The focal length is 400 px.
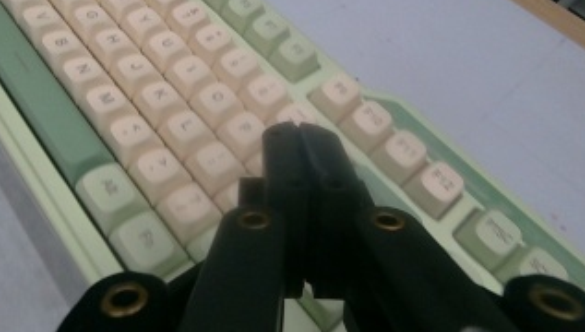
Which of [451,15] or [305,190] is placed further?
[451,15]

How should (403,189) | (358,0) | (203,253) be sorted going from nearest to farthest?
(203,253) → (403,189) → (358,0)

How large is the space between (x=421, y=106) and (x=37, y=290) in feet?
0.705

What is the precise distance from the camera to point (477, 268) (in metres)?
0.153

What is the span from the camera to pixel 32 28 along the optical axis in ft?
0.534

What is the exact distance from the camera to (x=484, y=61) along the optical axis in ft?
0.941

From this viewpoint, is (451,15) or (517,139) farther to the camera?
(451,15)

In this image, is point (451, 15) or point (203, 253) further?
point (451, 15)

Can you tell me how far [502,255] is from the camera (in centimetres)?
15.3

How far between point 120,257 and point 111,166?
0.032 metres

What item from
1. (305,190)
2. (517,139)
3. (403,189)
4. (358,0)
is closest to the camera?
(305,190)

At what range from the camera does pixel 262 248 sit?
0.215 ft

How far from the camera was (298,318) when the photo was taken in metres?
0.128

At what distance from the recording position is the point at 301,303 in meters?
0.128

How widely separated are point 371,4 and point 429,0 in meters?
0.054

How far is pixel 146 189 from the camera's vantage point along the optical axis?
0.141 m

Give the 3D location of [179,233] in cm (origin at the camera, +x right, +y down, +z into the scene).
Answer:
(-3.8, 2.3, 13.6)

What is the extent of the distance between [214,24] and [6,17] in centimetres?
9.2

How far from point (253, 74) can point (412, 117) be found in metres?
0.076

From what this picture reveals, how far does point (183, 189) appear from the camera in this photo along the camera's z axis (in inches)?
5.56

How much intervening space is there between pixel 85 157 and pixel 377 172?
11.1 centimetres

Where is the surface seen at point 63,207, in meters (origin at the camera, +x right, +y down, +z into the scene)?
(-0.080, 0.015, 0.135)

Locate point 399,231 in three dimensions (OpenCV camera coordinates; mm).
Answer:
(18, 11, 71)
